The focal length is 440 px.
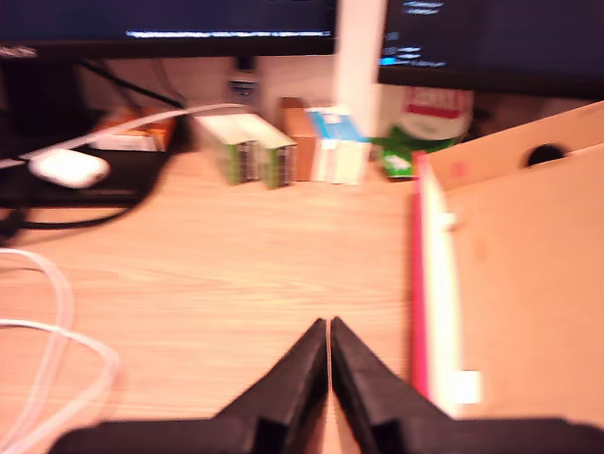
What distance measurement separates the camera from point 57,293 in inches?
12.98

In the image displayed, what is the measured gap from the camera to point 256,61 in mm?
573

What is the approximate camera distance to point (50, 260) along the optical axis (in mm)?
365

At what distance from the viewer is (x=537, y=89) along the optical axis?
1.473 ft

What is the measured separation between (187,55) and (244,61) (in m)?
0.10

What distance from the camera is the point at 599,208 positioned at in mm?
327

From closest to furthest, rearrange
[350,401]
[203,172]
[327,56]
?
[350,401] < [203,172] < [327,56]

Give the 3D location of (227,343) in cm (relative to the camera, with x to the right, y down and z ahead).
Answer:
(-4.9, 7.7, 29.2)

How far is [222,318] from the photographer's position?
0.31 m

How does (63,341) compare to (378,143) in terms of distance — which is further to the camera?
(378,143)

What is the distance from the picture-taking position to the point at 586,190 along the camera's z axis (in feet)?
1.15

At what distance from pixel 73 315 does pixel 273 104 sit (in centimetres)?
39.7

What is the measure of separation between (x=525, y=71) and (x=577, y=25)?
0.06 m

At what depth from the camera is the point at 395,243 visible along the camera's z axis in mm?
400

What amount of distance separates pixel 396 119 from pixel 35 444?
524 millimetres

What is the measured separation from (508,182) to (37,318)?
403 millimetres

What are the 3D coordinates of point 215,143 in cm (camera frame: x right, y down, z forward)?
(-9.6, -9.3, 49.9)

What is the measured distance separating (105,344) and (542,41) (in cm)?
46.1

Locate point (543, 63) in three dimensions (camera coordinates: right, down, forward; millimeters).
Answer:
(238, -161, 434)

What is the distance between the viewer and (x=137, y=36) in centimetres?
45.1

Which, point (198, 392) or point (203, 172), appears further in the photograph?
point (203, 172)

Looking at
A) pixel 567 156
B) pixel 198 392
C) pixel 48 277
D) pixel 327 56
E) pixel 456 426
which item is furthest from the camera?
pixel 327 56

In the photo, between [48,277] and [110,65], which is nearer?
[48,277]
